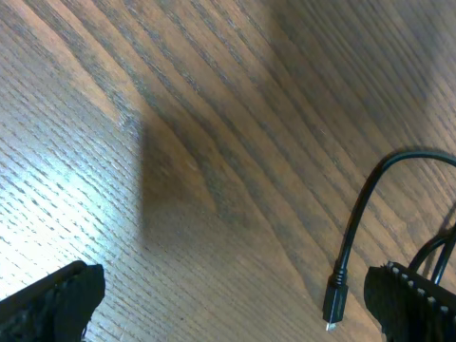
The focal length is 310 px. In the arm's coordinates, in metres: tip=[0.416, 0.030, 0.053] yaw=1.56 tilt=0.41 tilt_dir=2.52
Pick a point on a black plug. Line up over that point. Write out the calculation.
Black plug: at (334, 300)
Spot straight below the gripper: (204, 223)
Error right in the picture ≈ 0.074 m
Error up in the picture ≈ -0.048 m
Picture right, in the arm's axes = (cos(yaw), sin(yaw)) = (cos(1.56), sin(1.56)) = (0.011, 1.000)
Picture up, in the arm's axes = (-sin(yaw), cos(yaw)) = (-1.000, 0.011)
Move = error right · picture right + error up · picture up = 0.074 · (0.011, 1.000) + (-0.048) · (-1.000, 0.011) = (0.049, 0.073) m
Target = tip + move = (0.416, 0.030) + (0.049, 0.073) = (0.465, 0.103) m
Distance to move = √(0.049² + 0.073²) = 0.088 m
Lined up to begin with (within 0.02 m)? 0.088 ≥ 0.02, so no
